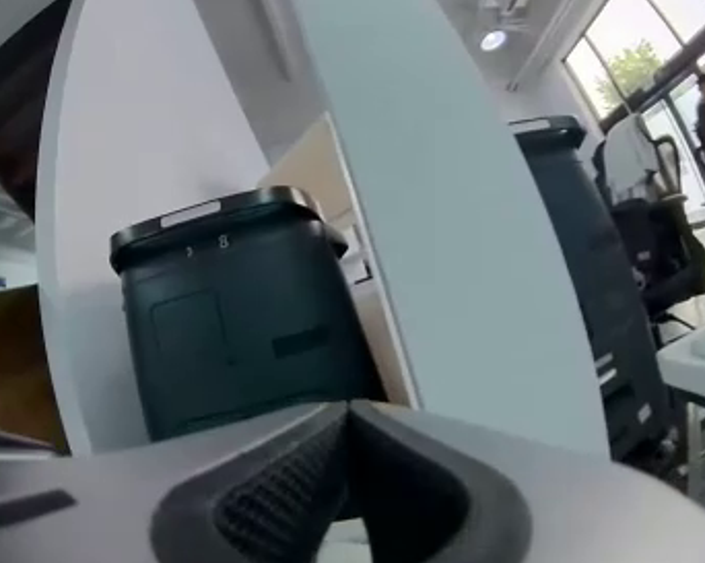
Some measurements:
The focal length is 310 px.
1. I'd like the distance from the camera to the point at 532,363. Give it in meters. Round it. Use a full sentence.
The range from the camera to the point at 532,363 is 0.32 m.
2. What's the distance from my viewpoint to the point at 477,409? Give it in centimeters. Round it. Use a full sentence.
In this image, the depth of the point at 477,409 is roughly 32 cm.
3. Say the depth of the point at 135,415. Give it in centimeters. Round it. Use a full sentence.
The range from the camera to the point at 135,415 is 76 cm.
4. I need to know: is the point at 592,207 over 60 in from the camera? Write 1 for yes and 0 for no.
0
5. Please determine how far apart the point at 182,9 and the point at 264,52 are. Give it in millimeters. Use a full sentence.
The point at 182,9 and the point at 264,52 are 4234 mm apart.
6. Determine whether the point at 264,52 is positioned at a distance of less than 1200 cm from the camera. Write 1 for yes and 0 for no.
1
